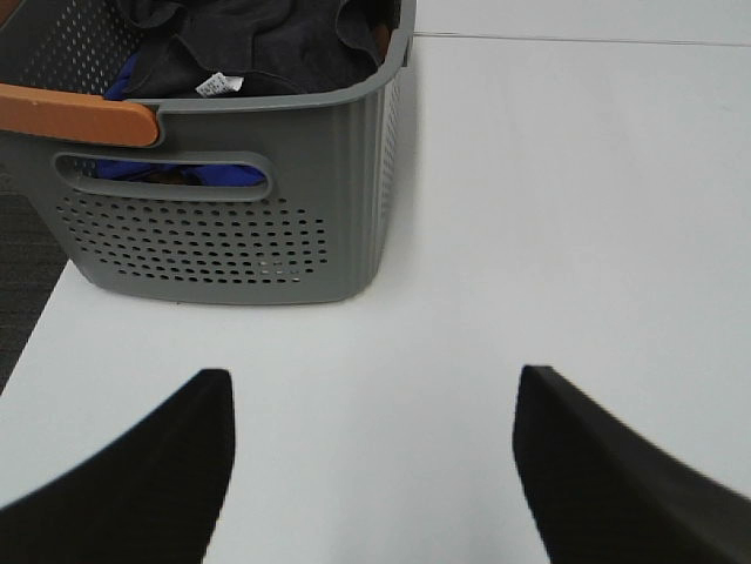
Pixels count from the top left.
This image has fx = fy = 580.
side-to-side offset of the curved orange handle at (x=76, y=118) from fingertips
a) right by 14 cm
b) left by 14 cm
b)
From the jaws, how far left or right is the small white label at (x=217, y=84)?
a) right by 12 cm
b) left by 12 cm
b)
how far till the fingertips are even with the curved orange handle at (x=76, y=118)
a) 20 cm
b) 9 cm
a)
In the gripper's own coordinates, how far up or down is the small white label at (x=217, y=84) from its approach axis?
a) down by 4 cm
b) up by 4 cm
b)
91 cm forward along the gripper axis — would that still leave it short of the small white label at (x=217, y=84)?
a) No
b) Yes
a)
